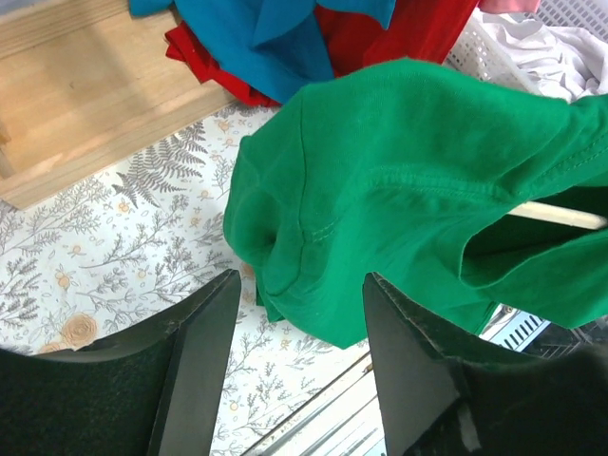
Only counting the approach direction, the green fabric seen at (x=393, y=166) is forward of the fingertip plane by 0.05m.
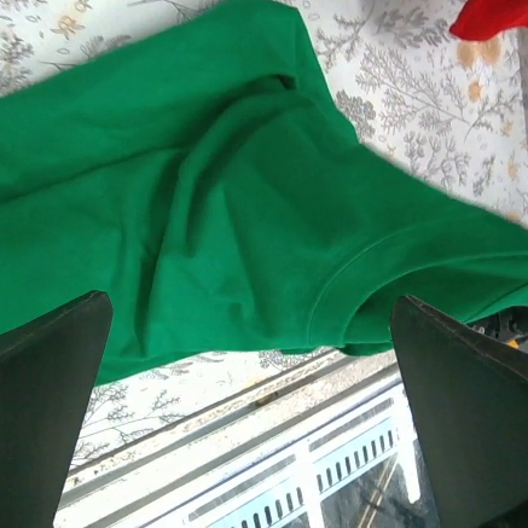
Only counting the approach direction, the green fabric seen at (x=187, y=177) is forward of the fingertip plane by 0.14m.
